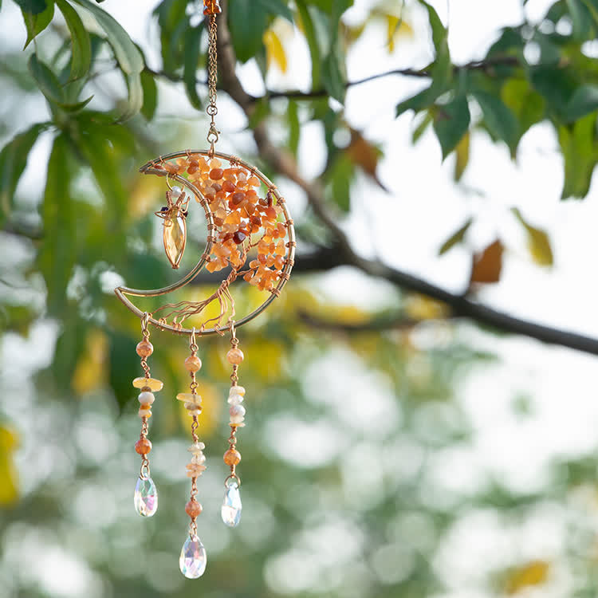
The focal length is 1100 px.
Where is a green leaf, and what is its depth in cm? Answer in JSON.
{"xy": [57, 229], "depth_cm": 71.8}
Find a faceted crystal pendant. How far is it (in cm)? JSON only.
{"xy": [175, 238], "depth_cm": 58.5}
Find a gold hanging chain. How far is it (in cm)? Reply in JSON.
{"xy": [212, 80], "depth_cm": 57.5}
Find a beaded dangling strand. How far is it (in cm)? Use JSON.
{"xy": [193, 470], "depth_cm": 55.4}
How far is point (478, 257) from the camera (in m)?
0.824
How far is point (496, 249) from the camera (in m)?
0.826
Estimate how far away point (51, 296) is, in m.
0.714
